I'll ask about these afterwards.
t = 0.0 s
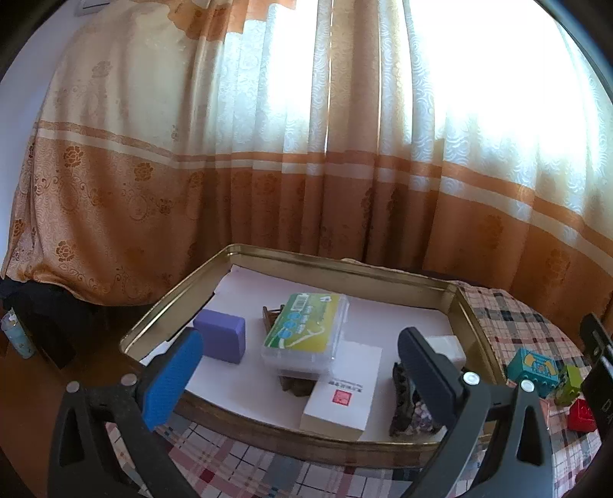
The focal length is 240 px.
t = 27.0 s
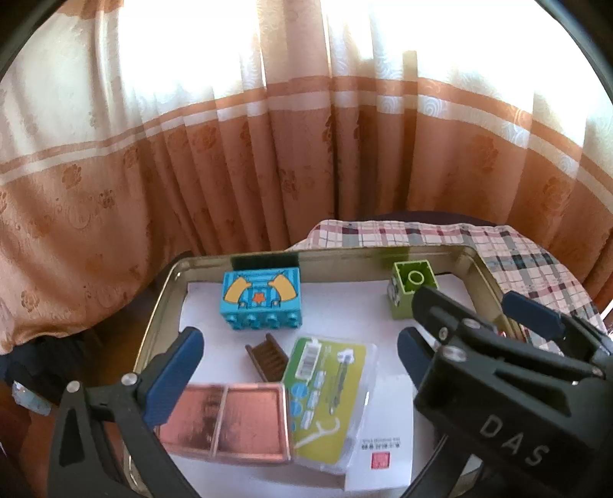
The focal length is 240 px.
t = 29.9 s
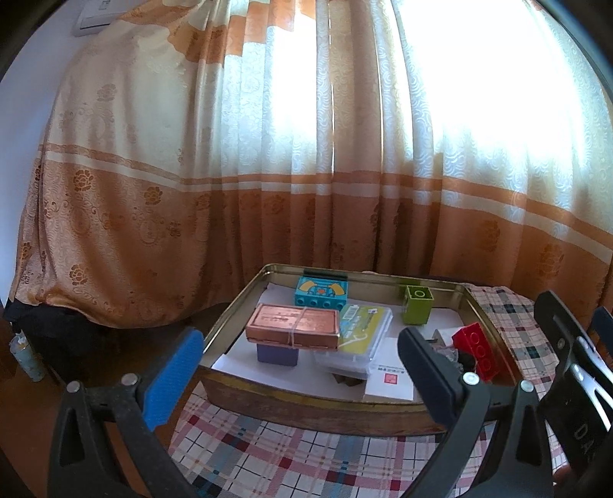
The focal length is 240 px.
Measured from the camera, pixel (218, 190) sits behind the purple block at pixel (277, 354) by 83.3 centimetres.
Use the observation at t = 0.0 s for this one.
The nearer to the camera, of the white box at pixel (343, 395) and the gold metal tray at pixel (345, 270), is the white box.
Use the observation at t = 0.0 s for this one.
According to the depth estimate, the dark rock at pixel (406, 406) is 11.9 centimetres from the camera.
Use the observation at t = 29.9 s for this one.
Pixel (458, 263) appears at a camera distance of 47.0 centimetres.
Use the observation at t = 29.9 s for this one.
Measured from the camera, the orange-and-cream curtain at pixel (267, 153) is 77.1 centimetres away.
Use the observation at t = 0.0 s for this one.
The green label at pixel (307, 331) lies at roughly 15.5 centimetres from the camera.
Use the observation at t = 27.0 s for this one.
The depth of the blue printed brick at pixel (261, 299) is 17.3 centimetres.
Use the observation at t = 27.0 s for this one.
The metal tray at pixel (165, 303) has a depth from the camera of 16.8 centimetres.
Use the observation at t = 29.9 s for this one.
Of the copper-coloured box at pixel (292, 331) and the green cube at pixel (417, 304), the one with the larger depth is the green cube.
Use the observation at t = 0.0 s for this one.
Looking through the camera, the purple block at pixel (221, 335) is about 16.4 centimetres away.
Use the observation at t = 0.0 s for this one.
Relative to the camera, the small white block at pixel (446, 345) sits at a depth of 17.6 centimetres.
